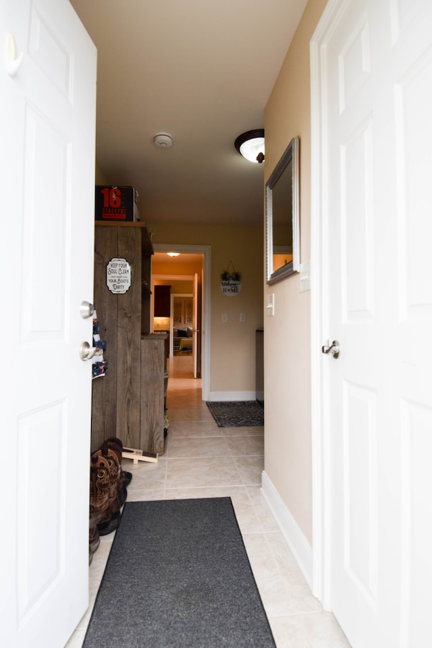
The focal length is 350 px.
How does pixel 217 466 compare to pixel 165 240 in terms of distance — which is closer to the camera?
pixel 217 466

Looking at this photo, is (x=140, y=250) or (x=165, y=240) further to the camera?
(x=165, y=240)

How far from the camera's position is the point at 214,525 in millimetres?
1710

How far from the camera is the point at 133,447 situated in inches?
103

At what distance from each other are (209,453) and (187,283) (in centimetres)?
905

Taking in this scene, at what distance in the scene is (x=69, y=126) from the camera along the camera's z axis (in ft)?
3.44

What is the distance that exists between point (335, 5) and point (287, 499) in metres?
1.94

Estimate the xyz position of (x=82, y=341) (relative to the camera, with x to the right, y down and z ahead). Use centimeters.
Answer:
(-43, 6, 113)

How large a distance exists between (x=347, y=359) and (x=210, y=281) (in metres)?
3.74

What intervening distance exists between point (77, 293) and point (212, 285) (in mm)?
3701

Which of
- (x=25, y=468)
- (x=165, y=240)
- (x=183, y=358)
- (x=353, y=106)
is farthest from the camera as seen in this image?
(x=183, y=358)

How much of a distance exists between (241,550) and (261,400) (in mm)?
3084

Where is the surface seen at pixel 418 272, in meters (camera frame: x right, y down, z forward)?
(0.44, -0.11, 0.77)

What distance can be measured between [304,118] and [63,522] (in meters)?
1.69

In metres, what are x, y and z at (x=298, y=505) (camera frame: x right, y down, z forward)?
(0.35, 0.77, 1.48)

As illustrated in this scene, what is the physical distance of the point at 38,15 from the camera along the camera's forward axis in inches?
35.2

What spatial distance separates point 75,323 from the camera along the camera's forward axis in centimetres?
108

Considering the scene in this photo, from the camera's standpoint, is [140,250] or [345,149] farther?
[140,250]

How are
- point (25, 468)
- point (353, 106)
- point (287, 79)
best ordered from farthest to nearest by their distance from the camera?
point (287, 79) → point (353, 106) → point (25, 468)

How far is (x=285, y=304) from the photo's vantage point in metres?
1.71

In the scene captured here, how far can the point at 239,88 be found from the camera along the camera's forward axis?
196cm

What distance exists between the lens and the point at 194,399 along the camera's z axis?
486cm

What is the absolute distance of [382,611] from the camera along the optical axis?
2.91 ft
